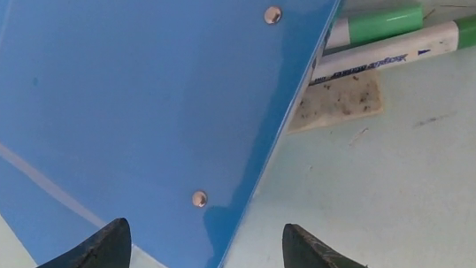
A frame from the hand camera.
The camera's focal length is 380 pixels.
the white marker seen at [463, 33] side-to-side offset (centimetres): right 10.9
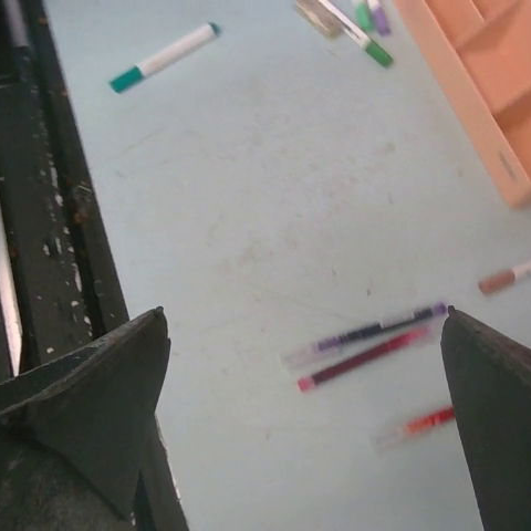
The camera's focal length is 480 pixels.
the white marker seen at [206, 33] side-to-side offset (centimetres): left 10.1
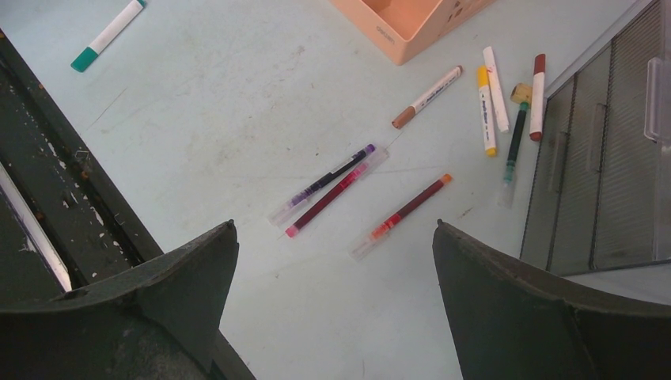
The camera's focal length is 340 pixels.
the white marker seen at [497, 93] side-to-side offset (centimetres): right 19.7
